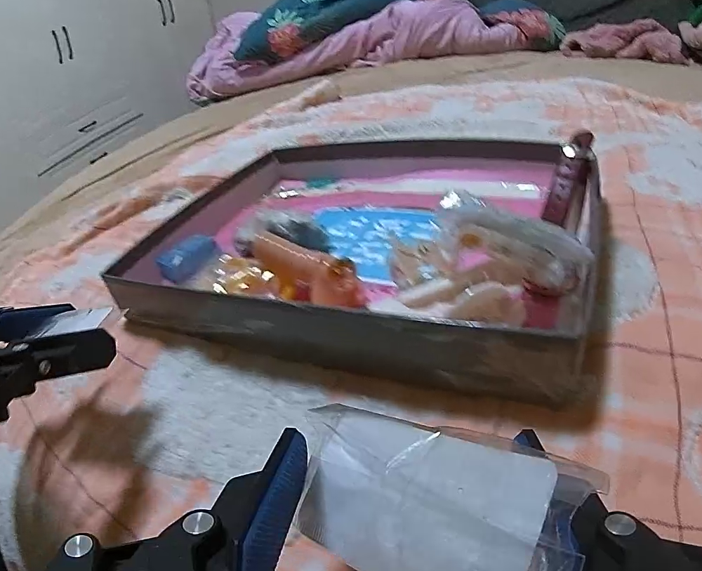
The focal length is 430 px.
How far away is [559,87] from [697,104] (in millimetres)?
253

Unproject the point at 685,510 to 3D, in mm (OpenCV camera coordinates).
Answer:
(112, 74, 97)

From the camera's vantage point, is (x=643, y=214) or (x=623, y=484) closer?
(x=623, y=484)

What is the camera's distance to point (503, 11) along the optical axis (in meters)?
1.256

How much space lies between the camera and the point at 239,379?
0.715ft

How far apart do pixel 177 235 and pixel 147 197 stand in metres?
0.219

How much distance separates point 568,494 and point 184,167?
0.711 m

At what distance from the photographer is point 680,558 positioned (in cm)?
5.1

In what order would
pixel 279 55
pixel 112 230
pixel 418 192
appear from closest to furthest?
1. pixel 418 192
2. pixel 112 230
3. pixel 279 55

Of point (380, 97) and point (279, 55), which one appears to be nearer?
point (380, 97)

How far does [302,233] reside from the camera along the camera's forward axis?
0.885 feet

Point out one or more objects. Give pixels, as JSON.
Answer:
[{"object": "clear sleeve", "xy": [434, 524]}]

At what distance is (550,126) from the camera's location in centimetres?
46.1

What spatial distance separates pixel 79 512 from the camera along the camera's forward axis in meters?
0.171

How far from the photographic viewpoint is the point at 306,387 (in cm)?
20.3

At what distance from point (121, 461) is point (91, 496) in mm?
27

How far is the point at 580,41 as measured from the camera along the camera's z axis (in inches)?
41.96

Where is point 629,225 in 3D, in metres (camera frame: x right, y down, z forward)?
(0.182, -0.045, 0.242)
